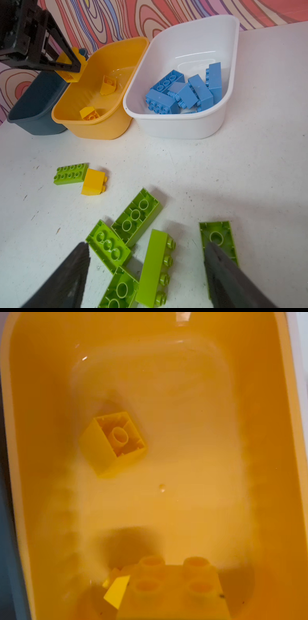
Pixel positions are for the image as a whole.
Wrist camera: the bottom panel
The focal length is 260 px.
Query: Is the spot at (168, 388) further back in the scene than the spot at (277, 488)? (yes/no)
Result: yes
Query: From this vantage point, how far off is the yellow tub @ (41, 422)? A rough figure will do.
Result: 182 millimeters
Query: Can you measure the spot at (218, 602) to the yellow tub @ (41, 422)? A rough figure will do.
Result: 156 millimeters
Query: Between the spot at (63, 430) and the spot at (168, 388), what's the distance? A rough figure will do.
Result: 88 millimeters
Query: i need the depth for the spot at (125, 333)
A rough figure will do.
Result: 209 millimeters
